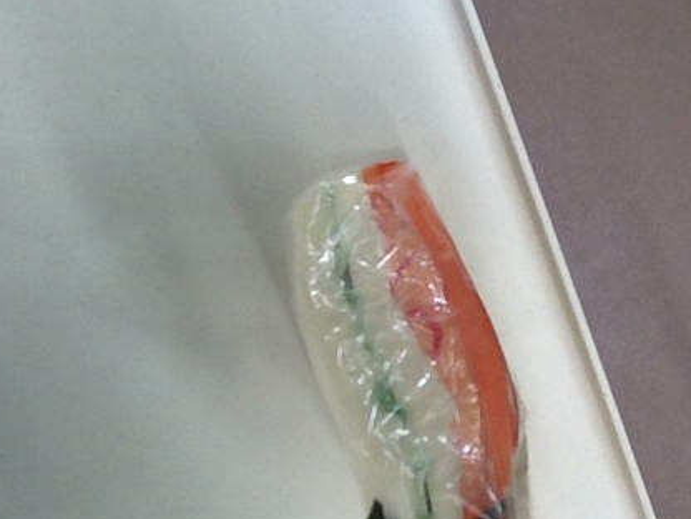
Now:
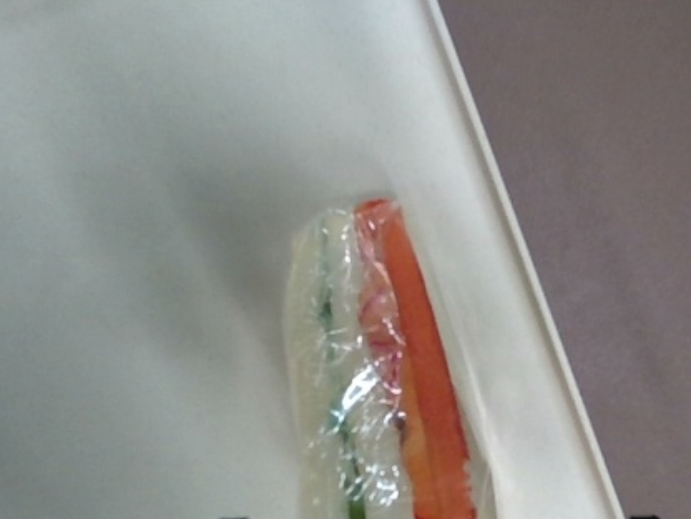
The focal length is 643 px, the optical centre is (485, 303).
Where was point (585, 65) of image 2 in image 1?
[611, 7]
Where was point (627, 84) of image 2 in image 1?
[657, 27]
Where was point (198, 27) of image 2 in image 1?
out of view
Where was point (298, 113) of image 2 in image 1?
[295, 61]
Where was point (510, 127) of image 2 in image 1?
[528, 76]
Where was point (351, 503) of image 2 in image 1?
moved
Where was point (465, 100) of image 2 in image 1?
[479, 46]
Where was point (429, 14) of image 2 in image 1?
out of view
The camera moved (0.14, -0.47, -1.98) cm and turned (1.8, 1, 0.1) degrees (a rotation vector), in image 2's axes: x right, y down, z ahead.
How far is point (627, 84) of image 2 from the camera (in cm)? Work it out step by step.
Match in image 1: (657, 27)
Lens distortion: small
Corrected for the turn = (657, 27) rotated by (-1.8, -1, -0.1) degrees = (642, 51)
Parallax in y = 51 - 84 = -33 px
Pixels from centre = 51 - 303 = -252 px
Depth = (focal length * move down - pixels from centre * move ahead) / parallax = (643 * (-0.47) - (-252) * (-1.98)) / (-33) = (-302.21 - 498.96) / (-33) = -801.17 / (-33) = 24.3 cm
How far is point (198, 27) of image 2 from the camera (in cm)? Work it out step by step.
Match in image 1: out of view, so can't triangulate
Depth by eye ~ 23.0 cm
